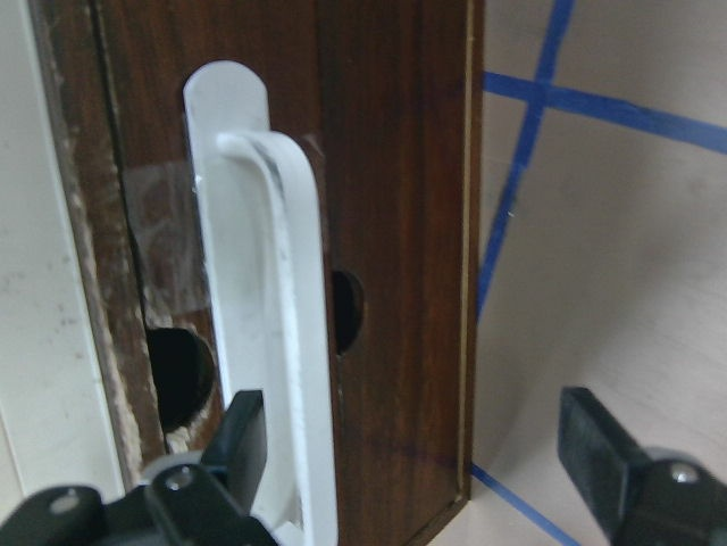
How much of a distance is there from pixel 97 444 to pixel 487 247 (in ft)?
0.700

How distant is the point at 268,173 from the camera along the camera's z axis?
15.2 cm

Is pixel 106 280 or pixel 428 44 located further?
pixel 428 44

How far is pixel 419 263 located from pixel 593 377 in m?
0.110

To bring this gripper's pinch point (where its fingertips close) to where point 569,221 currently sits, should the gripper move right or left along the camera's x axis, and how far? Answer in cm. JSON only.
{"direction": "right", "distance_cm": 8.7}

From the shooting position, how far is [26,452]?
0.151m

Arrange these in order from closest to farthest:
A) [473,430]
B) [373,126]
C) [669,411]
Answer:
[373,126]
[669,411]
[473,430]

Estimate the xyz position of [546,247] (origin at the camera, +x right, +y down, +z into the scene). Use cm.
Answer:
(9.1, -1.2, 27.6)

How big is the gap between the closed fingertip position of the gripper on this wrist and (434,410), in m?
0.152

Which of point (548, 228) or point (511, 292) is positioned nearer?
point (548, 228)

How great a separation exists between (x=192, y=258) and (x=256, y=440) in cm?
6.5

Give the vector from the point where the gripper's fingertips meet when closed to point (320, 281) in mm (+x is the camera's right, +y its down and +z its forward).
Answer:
(-28, -35, 8)

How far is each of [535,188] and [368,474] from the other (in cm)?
16.9

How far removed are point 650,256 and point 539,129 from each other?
8.0 cm

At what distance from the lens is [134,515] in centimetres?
9.8

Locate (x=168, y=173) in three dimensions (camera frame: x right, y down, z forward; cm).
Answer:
(-6.1, -2.9, 15.9)

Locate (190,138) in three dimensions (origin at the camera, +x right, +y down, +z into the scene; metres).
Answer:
(-0.055, -0.040, 0.161)

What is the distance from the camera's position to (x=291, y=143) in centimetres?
15.9

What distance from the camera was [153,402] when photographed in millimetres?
169

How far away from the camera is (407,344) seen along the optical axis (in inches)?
10.70

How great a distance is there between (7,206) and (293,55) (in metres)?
0.101

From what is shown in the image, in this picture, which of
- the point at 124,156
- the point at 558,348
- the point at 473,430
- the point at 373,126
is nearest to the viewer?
the point at 124,156

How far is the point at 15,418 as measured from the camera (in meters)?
0.148

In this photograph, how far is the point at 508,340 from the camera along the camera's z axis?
12.09 inches

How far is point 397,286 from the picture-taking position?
257 millimetres

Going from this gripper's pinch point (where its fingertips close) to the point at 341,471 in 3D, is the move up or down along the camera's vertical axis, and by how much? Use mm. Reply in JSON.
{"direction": "down", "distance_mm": 56}

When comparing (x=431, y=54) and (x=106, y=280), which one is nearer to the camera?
(x=106, y=280)
